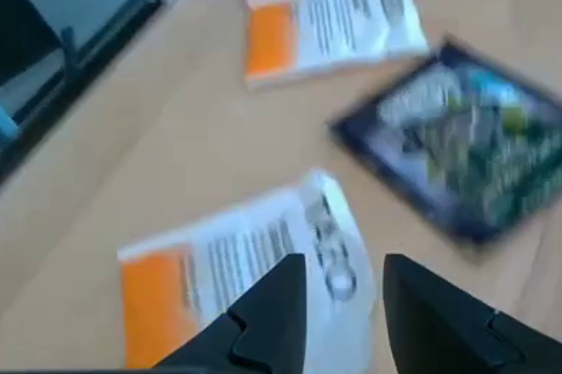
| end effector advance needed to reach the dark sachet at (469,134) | 5.1 centimetres |
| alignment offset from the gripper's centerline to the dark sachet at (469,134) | right 4.1 centimetres and up 2.1 centimetres |
